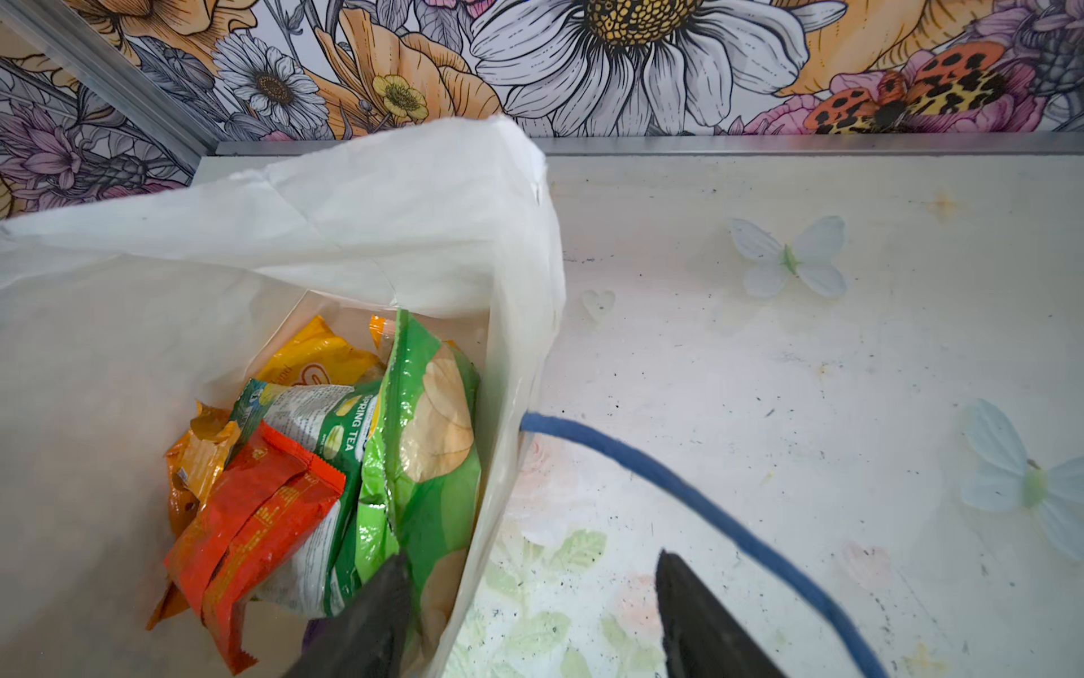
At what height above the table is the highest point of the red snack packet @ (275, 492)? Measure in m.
0.193 metres
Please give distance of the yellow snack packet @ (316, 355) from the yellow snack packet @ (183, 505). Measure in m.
0.124 metres
